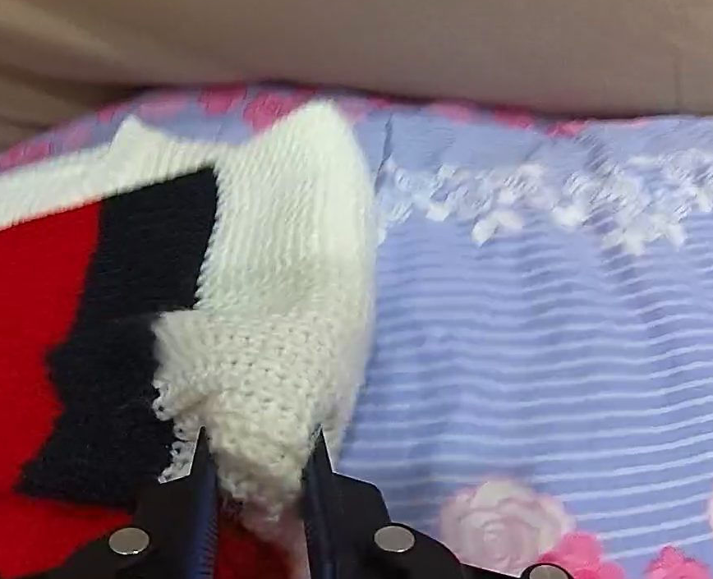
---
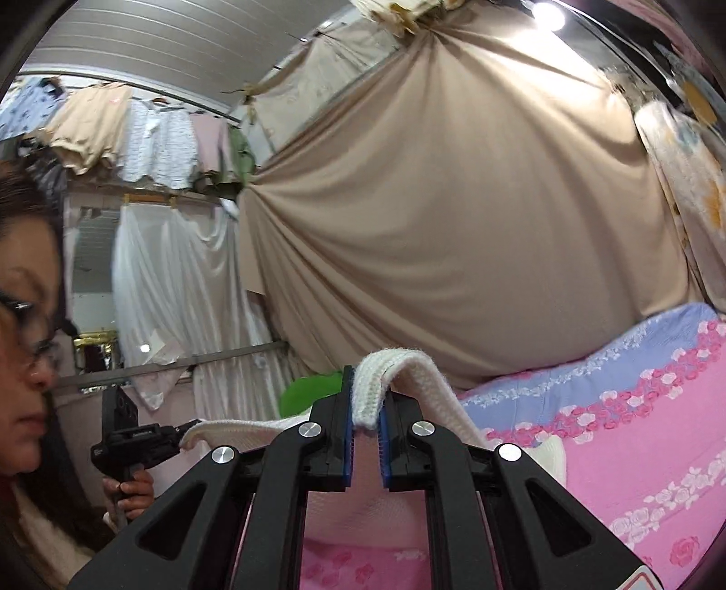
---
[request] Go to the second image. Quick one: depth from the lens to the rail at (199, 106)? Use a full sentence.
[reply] The estimated depth of the rail at (199, 106) from the camera is 142.7 cm.
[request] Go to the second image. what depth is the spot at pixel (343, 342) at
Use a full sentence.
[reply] The spot at pixel (343, 342) is at a depth of 107.5 cm.
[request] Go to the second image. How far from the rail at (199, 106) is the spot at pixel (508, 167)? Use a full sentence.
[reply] The segment joining the spot at pixel (508, 167) and the rail at (199, 106) has a length of 209.8 cm.
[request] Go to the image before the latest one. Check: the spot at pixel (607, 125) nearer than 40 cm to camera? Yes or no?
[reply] yes
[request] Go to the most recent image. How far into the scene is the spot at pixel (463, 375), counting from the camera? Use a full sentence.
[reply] The spot at pixel (463, 375) lies at roughly 83.3 cm from the camera.
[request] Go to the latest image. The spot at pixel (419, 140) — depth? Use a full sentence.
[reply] The image puts the spot at pixel (419, 140) at a depth of 74.3 cm.
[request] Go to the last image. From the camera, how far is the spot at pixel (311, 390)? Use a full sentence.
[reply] The camera sees the spot at pixel (311, 390) at a depth of 112.2 cm.
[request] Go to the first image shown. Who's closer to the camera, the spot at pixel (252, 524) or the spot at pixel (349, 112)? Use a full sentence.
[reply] Between the spot at pixel (349, 112) and the spot at pixel (252, 524), the nearer to the camera turns out to be the spot at pixel (252, 524).
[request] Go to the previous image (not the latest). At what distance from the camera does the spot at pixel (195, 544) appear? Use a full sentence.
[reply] Measured from the camera, the spot at pixel (195, 544) is 7.6 cm away.
